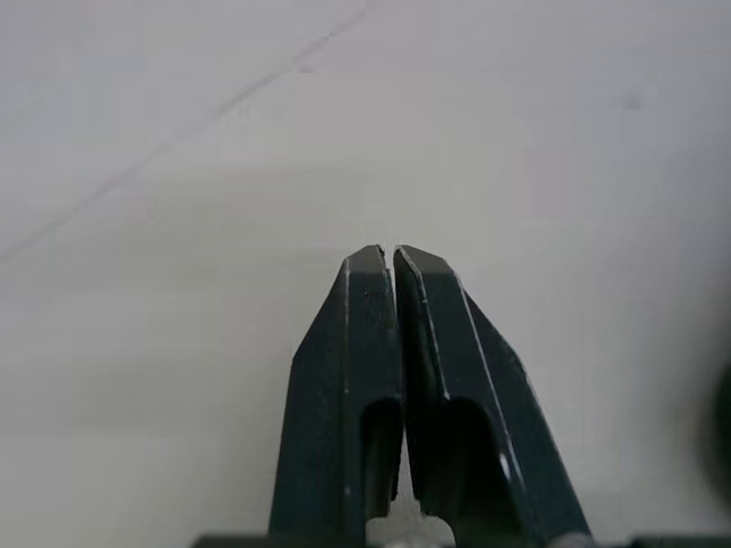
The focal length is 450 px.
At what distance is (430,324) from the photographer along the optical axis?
66mm

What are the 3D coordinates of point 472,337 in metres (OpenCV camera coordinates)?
(0.015, 0.009, 0.065)

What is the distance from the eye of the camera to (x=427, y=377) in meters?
0.06

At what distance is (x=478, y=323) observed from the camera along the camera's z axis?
0.222 feet

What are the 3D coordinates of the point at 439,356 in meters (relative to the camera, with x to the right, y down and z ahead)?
(0.010, 0.012, 0.062)

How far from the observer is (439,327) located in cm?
6.6

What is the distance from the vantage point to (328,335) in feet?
0.22

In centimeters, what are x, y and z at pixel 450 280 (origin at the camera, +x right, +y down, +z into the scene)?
(1.4, 0.1, 7.4)

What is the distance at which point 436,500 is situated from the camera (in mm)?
67

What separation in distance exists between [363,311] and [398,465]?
0.02 metres

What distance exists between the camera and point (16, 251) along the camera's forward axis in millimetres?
167

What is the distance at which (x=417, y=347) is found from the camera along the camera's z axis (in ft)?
0.22

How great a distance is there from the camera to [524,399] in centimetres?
6.1
